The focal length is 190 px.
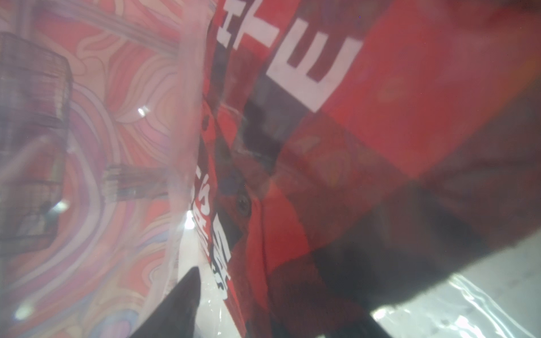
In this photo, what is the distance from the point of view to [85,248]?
0.489 m

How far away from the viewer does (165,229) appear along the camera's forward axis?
23.93 inches

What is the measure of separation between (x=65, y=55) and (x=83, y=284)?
1.843ft

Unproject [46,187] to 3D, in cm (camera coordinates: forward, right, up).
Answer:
(43.5, -53.7, -4.2)

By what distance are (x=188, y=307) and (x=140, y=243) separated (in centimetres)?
62.4

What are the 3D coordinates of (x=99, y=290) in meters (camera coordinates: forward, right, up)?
(0.499, -0.462, -0.306)

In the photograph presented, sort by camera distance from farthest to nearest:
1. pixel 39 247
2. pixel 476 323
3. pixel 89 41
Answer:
pixel 89 41
pixel 39 247
pixel 476 323

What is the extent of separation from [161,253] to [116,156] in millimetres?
310

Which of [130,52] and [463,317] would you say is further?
[130,52]

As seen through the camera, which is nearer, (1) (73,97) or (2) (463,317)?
(2) (463,317)

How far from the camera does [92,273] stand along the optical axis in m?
0.492

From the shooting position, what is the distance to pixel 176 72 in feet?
2.127

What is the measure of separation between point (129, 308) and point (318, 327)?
0.702 m

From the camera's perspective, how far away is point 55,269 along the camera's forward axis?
450 millimetres

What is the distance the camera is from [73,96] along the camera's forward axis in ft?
1.594

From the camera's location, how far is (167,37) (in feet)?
1.995

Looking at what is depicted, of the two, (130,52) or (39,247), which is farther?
(130,52)

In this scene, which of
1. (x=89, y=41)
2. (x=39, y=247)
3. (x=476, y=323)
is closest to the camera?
(x=476, y=323)

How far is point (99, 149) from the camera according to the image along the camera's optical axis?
1.689ft

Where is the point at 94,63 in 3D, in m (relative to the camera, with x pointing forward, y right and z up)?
(0.514, -0.495, 0.277)

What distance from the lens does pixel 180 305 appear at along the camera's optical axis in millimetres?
73

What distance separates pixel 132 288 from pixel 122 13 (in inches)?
29.29

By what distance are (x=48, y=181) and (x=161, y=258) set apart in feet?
1.120
